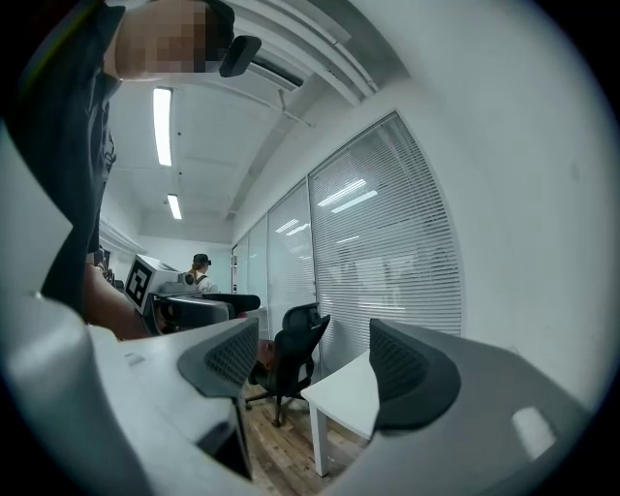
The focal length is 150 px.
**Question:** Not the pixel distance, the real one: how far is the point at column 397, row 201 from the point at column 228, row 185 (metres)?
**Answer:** approx. 3.257 m

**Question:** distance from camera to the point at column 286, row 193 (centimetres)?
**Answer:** approx. 173.6 cm

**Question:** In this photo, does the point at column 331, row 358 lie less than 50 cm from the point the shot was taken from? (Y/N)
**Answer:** N

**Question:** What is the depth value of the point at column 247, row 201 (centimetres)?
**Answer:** approx. 301.8 cm

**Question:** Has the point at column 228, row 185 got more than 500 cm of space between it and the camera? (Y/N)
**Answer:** N

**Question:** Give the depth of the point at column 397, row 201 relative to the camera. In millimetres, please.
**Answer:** approx. 770 mm

